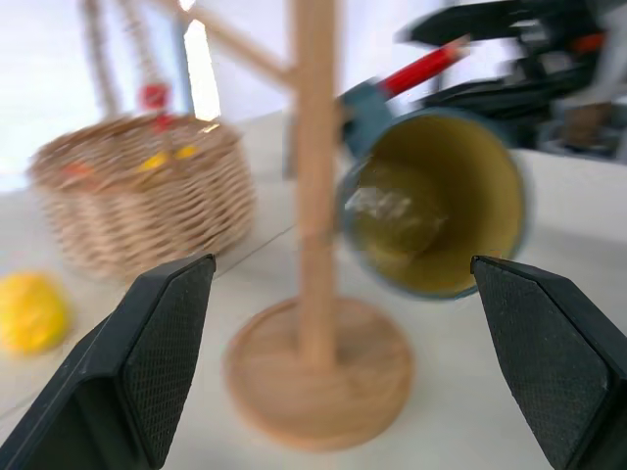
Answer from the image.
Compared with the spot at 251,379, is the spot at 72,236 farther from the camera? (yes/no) yes
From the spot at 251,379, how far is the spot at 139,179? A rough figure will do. 7 in
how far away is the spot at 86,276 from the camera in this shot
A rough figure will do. 15 in
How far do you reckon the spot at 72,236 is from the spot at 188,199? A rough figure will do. 4 in
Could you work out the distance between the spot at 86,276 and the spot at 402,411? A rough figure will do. 12 in
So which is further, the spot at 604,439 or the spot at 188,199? the spot at 188,199
